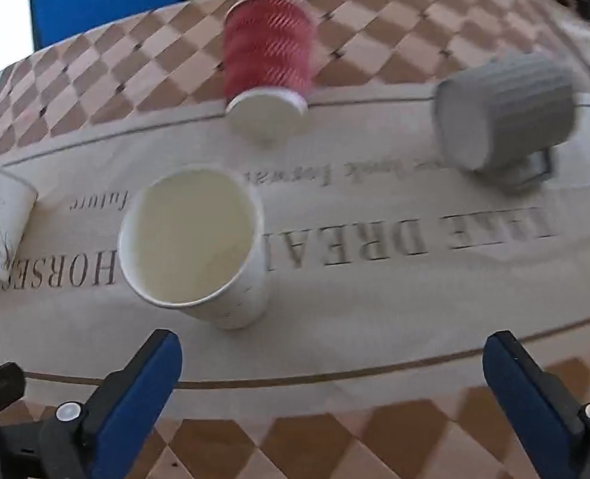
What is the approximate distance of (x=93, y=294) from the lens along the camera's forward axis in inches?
10.02

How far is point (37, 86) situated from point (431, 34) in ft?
1.745

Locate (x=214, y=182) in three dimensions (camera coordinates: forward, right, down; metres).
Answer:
(0.181, -0.041, -0.028)

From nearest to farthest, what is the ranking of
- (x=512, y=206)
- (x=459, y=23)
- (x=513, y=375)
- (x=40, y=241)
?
1. (x=513, y=375)
2. (x=512, y=206)
3. (x=40, y=241)
4. (x=459, y=23)

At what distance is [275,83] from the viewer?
0.249m

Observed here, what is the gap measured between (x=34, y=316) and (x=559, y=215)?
0.451 m

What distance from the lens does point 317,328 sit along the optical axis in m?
0.231

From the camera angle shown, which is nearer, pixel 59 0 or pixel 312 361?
pixel 312 361

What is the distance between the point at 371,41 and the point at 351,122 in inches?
5.21

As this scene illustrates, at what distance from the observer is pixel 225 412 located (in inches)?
8.35

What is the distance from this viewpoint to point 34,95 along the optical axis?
0.387m

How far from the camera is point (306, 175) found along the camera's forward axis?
11.15 inches

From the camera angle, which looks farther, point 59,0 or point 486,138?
point 59,0

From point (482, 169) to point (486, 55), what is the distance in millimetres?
203

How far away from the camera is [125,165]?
307mm

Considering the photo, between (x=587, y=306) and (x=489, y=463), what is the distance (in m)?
0.142

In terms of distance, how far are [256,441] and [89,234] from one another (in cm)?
21.1

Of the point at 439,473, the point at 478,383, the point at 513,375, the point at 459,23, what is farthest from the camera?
the point at 459,23

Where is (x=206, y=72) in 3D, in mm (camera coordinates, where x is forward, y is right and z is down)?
(353, -97, -175)

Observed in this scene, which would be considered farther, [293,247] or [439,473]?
[293,247]

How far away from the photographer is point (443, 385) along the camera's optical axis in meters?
0.206

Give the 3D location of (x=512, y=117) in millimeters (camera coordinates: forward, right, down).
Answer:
(209, 147, -84)

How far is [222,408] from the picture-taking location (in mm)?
213
